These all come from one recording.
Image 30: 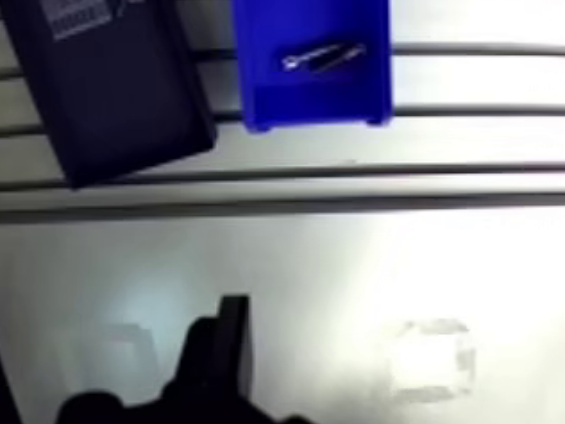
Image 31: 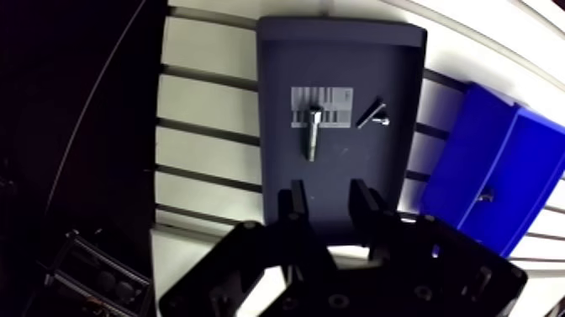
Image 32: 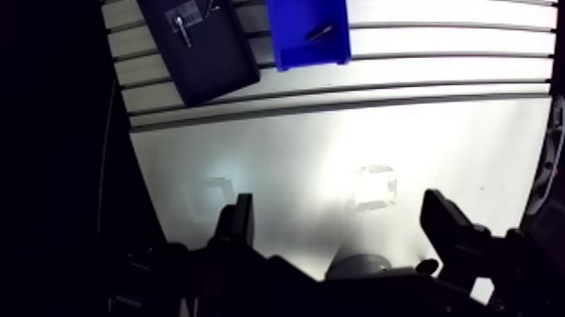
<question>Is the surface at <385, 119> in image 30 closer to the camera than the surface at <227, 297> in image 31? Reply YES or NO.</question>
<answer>NO.</answer>
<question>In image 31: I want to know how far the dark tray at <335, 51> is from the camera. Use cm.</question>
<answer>Around 23.7 cm.</answer>
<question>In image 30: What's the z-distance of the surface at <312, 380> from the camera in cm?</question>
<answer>Around 62.5 cm.</answer>
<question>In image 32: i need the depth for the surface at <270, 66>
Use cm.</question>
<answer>Around 53.5 cm.</answer>
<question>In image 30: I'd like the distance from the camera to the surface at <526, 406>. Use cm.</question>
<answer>Around 63.5 cm.</answer>
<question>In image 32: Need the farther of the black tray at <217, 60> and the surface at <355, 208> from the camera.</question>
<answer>The surface at <355, 208>.</answer>
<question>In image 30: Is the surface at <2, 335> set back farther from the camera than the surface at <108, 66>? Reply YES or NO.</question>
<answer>YES.</answer>
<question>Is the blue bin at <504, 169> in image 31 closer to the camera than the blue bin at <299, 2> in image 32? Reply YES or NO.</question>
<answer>YES.</answer>
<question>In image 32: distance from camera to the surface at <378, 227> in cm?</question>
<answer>Around 66.3 cm.</answer>
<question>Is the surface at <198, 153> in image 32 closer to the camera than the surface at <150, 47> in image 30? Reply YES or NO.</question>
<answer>NO.</answer>
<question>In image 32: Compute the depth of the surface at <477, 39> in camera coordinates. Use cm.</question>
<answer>Around 49.6 cm.</answer>
